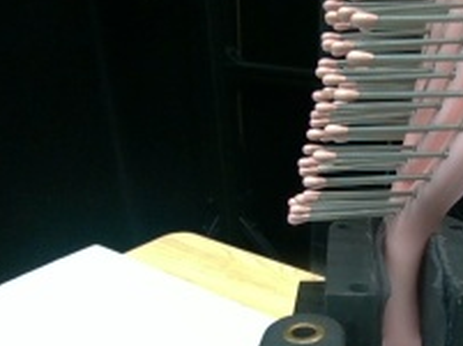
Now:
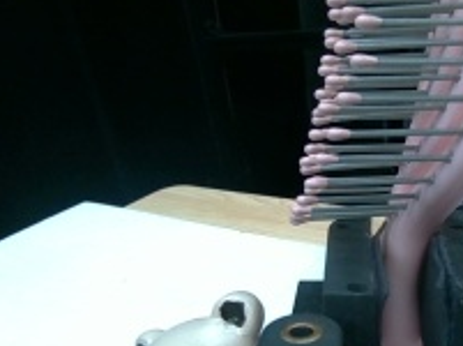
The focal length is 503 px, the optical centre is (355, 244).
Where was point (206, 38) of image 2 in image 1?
[225, 63]
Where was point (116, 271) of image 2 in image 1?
[121, 333]
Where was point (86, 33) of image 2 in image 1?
[110, 47]
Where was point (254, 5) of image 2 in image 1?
[276, 38]
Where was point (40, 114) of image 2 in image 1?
[55, 121]
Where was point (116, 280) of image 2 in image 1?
[121, 344]
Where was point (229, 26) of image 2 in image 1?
[249, 55]
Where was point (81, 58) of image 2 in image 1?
[102, 71]
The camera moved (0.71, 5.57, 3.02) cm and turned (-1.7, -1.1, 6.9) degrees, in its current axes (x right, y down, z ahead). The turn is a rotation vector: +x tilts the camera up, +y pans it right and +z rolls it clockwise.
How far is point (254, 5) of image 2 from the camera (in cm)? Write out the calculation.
In image 1: (276, 38)
Lens distortion: small
With the camera's turn undone = (276, 38) rotated by (1.7, 1.1, -6.9) degrees = (260, 32)
Parallax in y = 32 - 5 = 27 px
Pixels from centre = 32 - 244 = -212 px
Depth = (focal length * move down - pixels from centre * move ahead) / parallax = (503 * 5.57 - (-212) * 3.02) / 27 = (2801.71 - (-640.24)) / 27 = 3441.95 / 27 = 127.5 cm
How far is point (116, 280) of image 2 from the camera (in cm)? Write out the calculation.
In image 1: (121, 344)
Lens distortion: small
With the camera's turn undone = (121, 344) rotated by (1.7, 1.1, -6.9) degrees = (147, 354)
Parallax in y = 354 - 280 = 74 px
Pixels from centre = 354 - 244 = 110 px
Depth = (focal length * move down - pixels from centre * move ahead) / parallax = (503 * 5.57 - 110 * 3.02) / 74 = (2801.71 - 332.2) / 74 = 2469.51 / 74 = 33.4 cm
